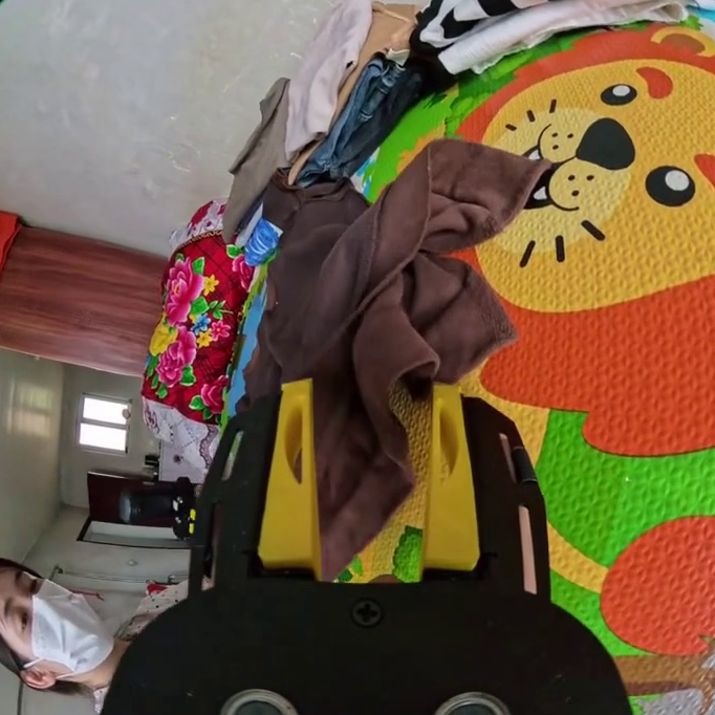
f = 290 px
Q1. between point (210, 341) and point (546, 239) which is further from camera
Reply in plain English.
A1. Point (210, 341) is further away.

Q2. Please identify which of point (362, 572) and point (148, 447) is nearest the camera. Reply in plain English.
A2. The closer one is point (362, 572).

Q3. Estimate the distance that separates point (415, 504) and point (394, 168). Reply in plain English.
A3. They're about 0.443 m apart.

